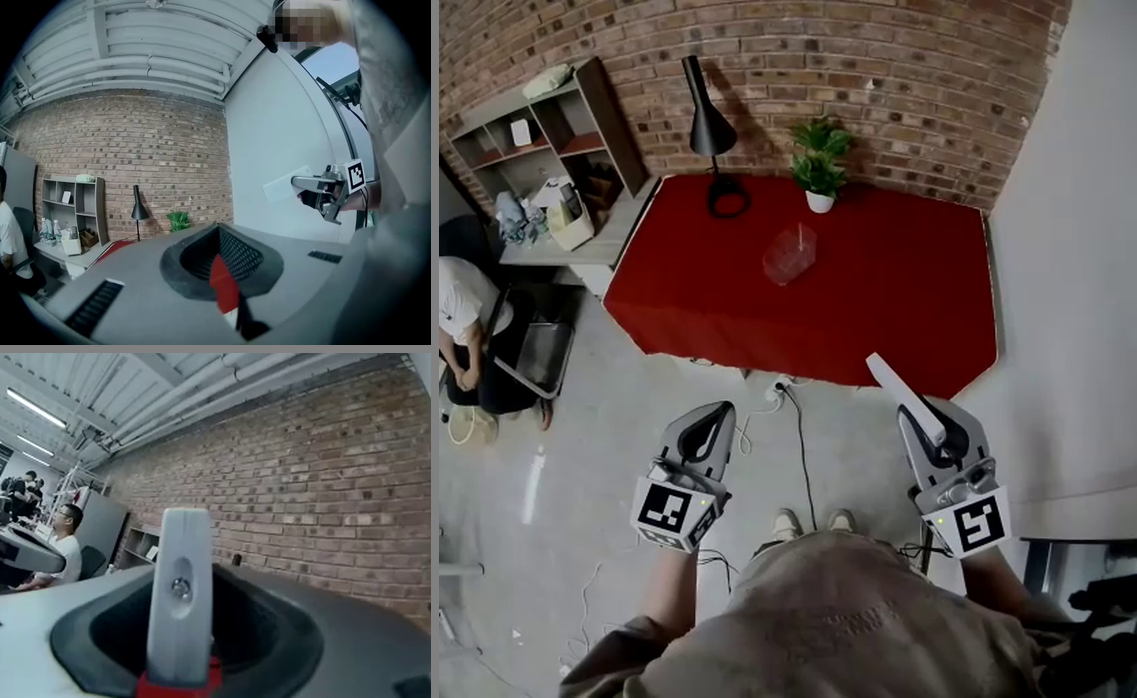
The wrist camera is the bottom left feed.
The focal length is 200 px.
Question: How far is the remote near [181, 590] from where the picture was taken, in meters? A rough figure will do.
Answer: 0.07 m

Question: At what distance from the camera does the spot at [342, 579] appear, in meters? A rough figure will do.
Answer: 0.86 m

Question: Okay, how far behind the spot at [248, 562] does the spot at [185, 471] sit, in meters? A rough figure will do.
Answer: 0.67 m

